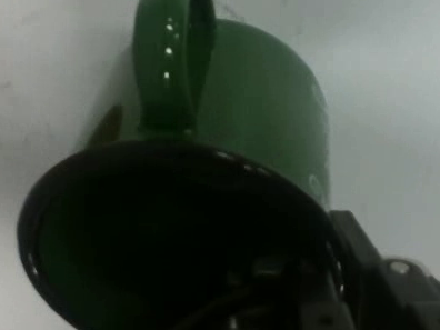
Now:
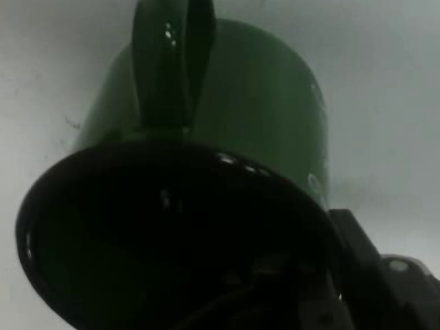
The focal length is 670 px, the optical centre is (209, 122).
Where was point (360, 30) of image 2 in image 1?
[344, 64]
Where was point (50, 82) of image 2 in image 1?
[59, 129]
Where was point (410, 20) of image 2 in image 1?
[388, 53]
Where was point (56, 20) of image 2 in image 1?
[66, 69]
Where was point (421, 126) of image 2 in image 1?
[406, 152]
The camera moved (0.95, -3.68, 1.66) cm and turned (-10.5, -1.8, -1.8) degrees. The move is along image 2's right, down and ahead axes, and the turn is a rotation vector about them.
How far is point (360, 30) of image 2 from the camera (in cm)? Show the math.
In image 1: (344, 64)
Lens distortion: small
Without the rotation = (344, 64) rotated by (10.5, 1.8, 1.8) degrees = (375, -59)
Parallax in y = -59 − 30 = -89 px
Pixels from centre = -59 − 122 = -181 px
Depth = (focal length × move down − pixels from centre × move ahead) ÷ parallax = (670 × (-3.68) − (-181) × 1.66) ÷ (-89) = (-2465.6 − (-300.46)) ÷ (-89) = -2165.14 ÷ (-89) = 24.3 cm
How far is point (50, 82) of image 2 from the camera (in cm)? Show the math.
In image 1: (59, 129)
Lens distortion: small
Without the rotation = (59, 129) rotated by (10.5, 1.8, 1.8) degrees = (81, 1)
Parallax in y = 1 − 82 = -81 px
Pixels from centre = 1 − 122 = -121 px
Depth = (focal length × move down − pixels from centre × move ahead) ÷ parallax = (670 × (-3.68) − (-121) × 1.66) ÷ (-81) = (-2465.6 − (-200.86)) ÷ (-81) = -2264.74 ÷ (-81) = 28.0 cm
